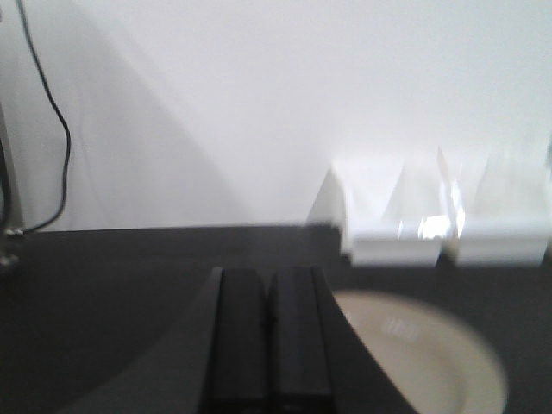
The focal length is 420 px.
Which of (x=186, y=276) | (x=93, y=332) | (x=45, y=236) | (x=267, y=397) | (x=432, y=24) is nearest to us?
(x=267, y=397)

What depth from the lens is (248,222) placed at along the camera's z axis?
2.893 ft

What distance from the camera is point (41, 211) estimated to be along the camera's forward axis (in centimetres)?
88.6

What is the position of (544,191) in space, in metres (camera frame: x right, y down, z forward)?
(0.424, 0.005, 0.654)

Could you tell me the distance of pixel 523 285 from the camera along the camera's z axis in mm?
585

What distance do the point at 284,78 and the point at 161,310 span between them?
47.7 cm

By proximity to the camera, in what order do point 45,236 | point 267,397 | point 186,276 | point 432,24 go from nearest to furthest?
point 267,397 → point 186,276 → point 432,24 → point 45,236

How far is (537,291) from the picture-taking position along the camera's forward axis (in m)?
0.57

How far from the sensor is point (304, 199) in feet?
2.84

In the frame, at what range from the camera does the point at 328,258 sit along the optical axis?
698mm

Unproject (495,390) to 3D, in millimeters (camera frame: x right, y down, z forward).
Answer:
(177, 156, 332)

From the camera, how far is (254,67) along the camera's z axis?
80.6 centimetres

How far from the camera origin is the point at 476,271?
635 mm

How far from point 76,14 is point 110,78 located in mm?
127

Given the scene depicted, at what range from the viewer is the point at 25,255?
76.8 centimetres

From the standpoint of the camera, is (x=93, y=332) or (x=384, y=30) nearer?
(x=93, y=332)

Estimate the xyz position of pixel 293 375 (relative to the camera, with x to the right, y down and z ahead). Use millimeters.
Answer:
(5, 32, 74)

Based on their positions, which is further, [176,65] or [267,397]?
[176,65]

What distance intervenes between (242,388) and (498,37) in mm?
883

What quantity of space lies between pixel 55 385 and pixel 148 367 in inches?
17.12

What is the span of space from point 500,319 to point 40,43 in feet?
2.86

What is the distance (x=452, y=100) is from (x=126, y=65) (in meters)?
0.62

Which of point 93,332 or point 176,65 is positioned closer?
point 93,332
